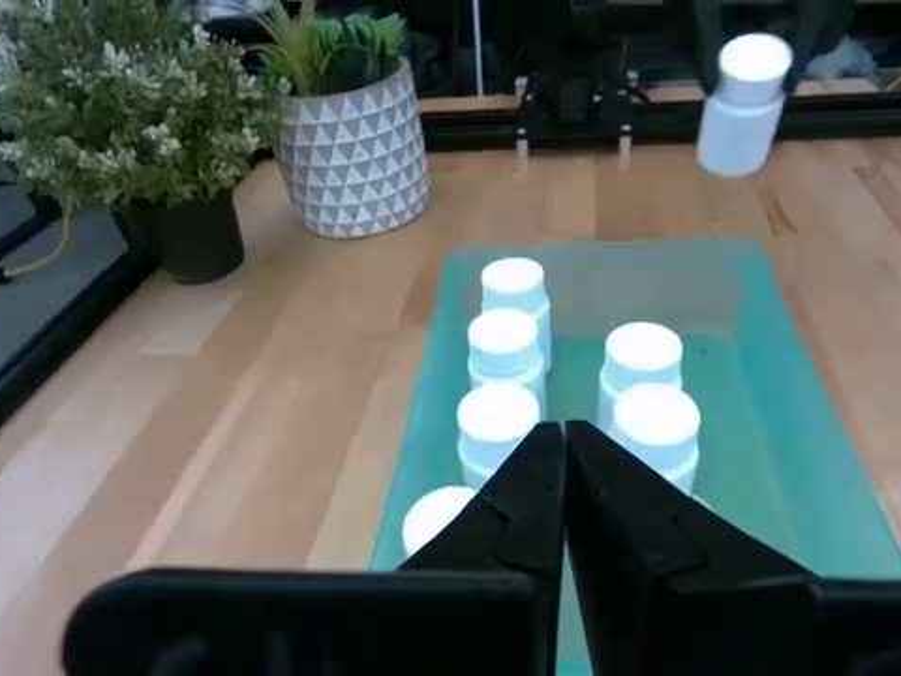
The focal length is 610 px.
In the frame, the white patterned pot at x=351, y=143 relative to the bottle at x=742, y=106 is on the left.
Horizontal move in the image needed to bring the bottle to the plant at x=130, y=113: left.
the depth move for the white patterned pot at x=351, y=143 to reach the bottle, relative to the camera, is closer
